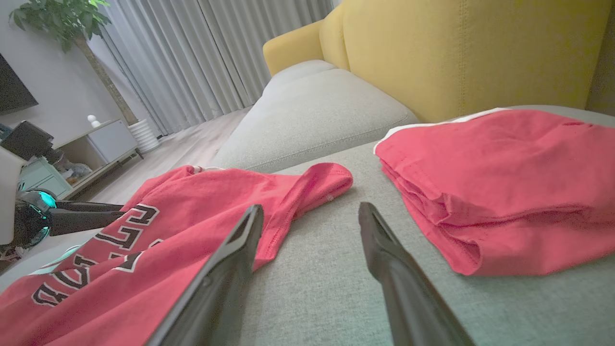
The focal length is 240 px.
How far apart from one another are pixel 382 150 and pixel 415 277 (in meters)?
0.208

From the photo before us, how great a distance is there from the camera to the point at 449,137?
0.221 meters

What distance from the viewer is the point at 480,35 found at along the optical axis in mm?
401

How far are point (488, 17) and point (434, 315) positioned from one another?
535 mm

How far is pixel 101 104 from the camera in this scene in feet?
8.785

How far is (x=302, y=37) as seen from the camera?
232.9cm

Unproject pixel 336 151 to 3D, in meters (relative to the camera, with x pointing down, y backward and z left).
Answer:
(-0.092, -0.528, -0.063)

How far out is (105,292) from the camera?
0.192 metres

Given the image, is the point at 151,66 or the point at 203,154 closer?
the point at 203,154

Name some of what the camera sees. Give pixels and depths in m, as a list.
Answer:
- yellow armchair [457,53]: 0.434 m
- potted plant [62,19]: 2.130 m

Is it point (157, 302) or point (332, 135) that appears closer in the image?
point (157, 302)

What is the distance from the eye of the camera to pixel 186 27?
2.916m

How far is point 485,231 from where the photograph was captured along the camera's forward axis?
15.4 cm

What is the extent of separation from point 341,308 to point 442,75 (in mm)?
521

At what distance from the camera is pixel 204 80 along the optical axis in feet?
10.588

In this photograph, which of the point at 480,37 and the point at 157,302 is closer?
the point at 157,302

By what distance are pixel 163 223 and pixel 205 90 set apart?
361.7 centimetres

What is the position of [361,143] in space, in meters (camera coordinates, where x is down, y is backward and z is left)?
(-0.107, -0.520, -0.117)
